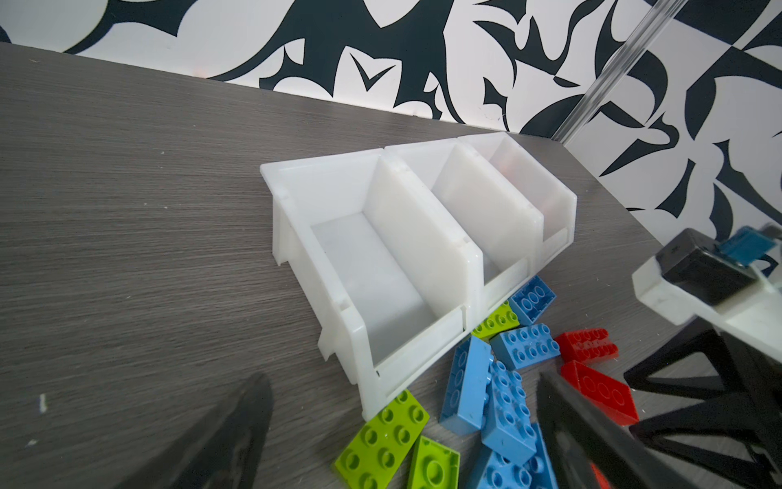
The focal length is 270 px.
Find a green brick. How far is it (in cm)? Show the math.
Pixel: (367, 464)
Endpoints: (364, 426), (403, 458)
Apparent size = sqrt((403 - 364)**2 + (458 - 426)**2) = 50 px
True size ~ 3.2 cm
Depth = focal length * true size / apparent size = 270 * 3.2 / 50 = 17.3 cm
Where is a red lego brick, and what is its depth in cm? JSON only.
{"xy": [587, 347], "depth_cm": 29.9}
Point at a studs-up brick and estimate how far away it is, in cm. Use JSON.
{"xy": [465, 399], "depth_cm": 20.3}
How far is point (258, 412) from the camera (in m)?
0.088
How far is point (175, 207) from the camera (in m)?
0.250
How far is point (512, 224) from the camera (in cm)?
31.9
